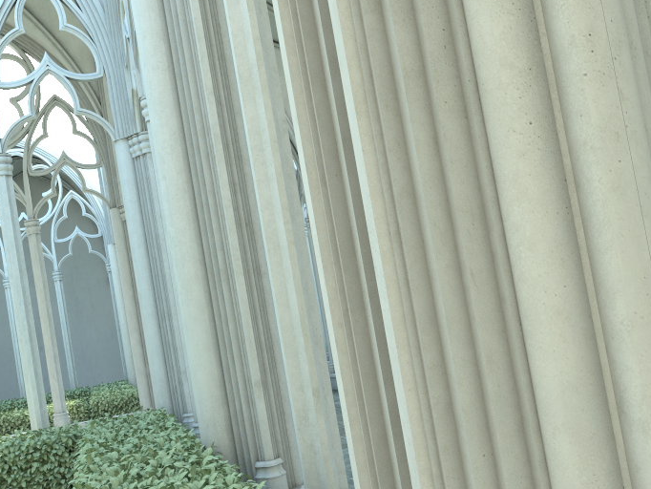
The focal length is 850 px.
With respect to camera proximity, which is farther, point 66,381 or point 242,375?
point 66,381

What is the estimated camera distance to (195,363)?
5.23m

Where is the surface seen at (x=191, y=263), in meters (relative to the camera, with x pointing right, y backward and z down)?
(-0.84, -5.26, 0.12)

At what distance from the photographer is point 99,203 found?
2247 cm

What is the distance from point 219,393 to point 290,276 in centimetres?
171

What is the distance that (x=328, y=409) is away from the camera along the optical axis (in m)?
3.76

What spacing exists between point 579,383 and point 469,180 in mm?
405

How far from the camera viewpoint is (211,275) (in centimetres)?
524

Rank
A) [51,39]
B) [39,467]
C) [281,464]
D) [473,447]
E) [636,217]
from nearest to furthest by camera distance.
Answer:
[636,217], [473,447], [281,464], [39,467], [51,39]

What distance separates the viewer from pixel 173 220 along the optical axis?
17.4ft

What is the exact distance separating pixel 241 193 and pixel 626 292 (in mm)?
4042

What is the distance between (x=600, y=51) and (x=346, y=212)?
2.40 feet

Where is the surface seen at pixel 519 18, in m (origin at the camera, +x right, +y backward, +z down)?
(0.34, -1.52, -0.39)

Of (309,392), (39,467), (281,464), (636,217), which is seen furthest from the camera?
(39,467)

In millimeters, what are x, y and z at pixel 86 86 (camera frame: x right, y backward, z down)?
(-3999, -14065, -2642)

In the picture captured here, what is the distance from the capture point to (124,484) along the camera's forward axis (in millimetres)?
4453

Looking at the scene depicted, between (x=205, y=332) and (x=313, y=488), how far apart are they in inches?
68.8

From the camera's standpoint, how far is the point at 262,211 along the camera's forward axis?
3817mm

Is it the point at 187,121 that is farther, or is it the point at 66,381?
the point at 66,381

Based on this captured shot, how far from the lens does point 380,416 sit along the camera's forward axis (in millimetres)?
1965

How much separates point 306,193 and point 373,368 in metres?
0.45

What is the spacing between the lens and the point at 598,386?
4.81 ft
